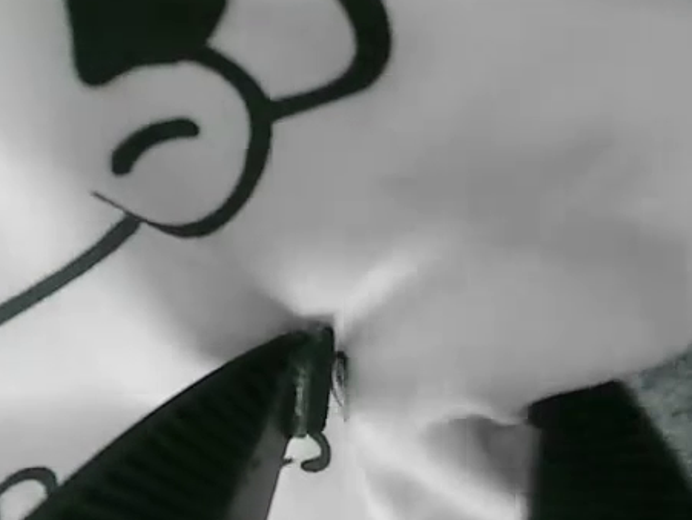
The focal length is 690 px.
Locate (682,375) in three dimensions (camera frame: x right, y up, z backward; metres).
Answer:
(0.063, -0.022, -0.134)

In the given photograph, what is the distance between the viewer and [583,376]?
0.14m

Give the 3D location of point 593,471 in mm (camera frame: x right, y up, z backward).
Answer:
(40, -34, -115)

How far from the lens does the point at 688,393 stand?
13.7 centimetres

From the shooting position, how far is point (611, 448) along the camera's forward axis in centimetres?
12.1

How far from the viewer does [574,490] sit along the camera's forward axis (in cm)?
11.0

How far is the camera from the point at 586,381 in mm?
142

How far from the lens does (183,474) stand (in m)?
0.12

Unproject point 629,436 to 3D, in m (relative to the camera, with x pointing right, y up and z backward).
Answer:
(0.049, -0.031, -0.125)

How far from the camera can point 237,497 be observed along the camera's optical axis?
0.12m

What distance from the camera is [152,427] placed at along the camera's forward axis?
12.4cm

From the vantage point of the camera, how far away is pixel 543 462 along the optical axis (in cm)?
11.7
